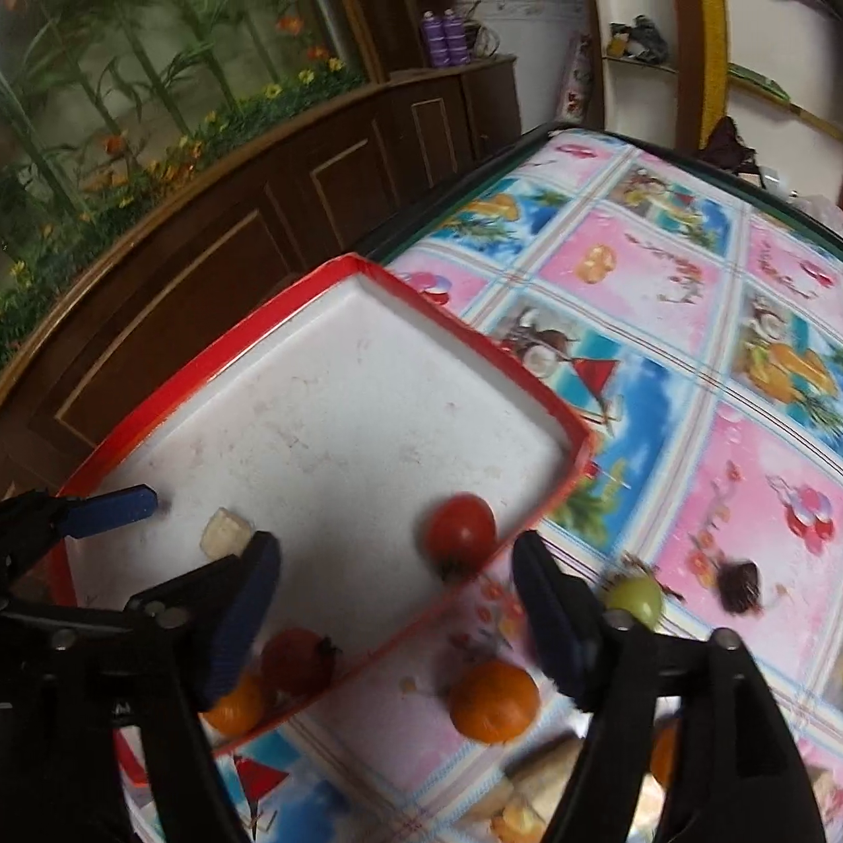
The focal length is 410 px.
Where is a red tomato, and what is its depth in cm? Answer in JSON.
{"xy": [462, 529], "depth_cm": 15.9}
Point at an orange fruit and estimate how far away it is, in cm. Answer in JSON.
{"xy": [495, 702], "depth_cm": 12.1}
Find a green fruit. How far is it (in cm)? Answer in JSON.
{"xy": [638, 594], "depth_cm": 13.2}
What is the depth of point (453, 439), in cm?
20.6
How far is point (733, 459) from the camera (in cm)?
16.4
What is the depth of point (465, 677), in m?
0.14
